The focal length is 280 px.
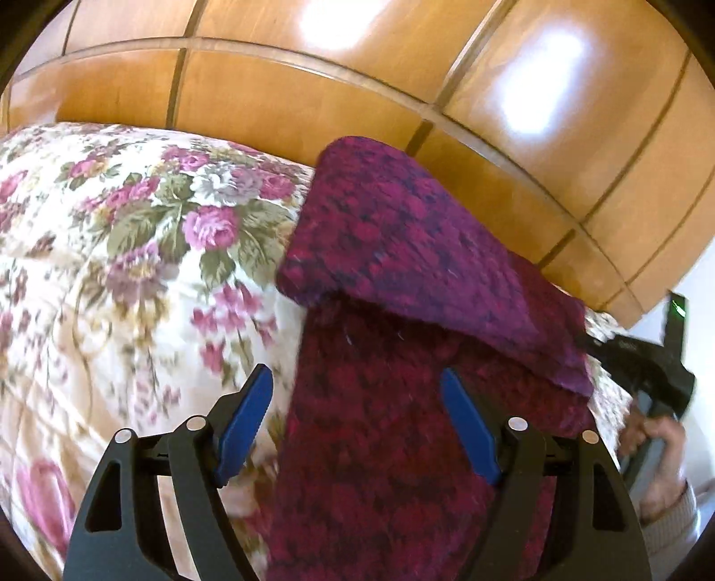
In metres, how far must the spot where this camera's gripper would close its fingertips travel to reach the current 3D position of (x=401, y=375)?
0.056

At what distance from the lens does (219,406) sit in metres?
0.079

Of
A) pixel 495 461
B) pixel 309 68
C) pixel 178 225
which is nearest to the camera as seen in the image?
pixel 495 461

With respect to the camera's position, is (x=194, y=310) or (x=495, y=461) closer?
(x=495, y=461)

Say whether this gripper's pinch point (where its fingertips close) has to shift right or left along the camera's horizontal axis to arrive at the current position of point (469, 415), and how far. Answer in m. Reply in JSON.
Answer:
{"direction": "right", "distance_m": 0.038}

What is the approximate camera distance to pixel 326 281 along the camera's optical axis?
16.2 cm

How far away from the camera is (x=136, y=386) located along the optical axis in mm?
117

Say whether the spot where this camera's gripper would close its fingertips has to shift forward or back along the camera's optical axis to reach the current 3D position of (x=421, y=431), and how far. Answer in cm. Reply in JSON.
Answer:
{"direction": "forward", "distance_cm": 2.4}

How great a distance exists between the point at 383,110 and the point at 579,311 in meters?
0.414

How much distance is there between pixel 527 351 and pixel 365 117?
14.41 inches

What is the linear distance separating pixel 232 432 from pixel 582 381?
381 mm

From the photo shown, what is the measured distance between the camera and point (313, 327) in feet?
0.590

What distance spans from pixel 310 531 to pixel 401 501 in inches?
2.04

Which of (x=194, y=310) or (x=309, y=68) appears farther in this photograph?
(x=309, y=68)

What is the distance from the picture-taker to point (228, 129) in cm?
34.1

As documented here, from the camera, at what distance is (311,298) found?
18.3 cm

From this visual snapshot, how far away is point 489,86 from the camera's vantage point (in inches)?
10.90

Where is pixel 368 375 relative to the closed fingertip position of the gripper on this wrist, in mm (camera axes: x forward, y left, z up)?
(36, -7, -13)

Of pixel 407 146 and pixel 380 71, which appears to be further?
pixel 407 146

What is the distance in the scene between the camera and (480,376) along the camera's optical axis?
0.204 m

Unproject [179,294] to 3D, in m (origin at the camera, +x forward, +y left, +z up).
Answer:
(0.166, 0.126, 0.003)

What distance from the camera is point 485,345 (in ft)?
0.751

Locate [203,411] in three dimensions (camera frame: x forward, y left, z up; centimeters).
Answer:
(13.0, 8.8, -6.5)

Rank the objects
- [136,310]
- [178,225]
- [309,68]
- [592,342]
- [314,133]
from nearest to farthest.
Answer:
[136,310] → [178,225] → [592,342] → [309,68] → [314,133]

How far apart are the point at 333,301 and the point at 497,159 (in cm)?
37.9

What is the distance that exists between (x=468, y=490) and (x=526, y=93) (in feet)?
1.607

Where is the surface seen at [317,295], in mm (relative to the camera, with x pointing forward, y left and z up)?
(180, 27, 2)
